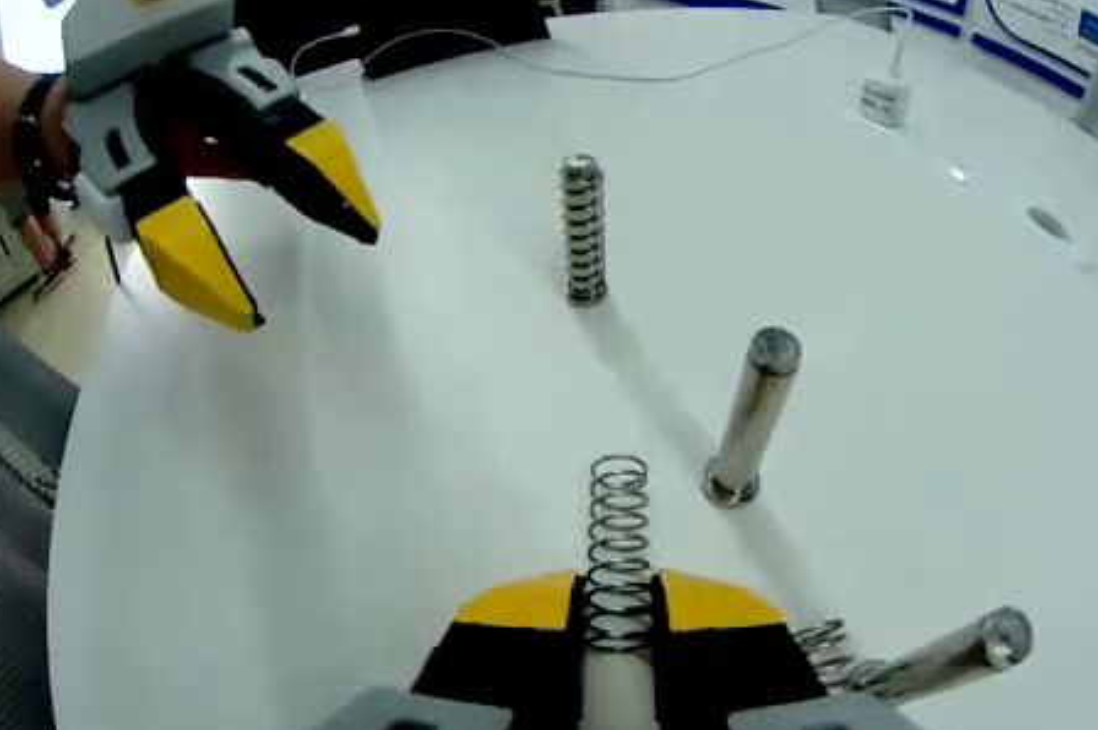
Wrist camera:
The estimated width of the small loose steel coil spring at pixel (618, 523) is 16 millimetres.
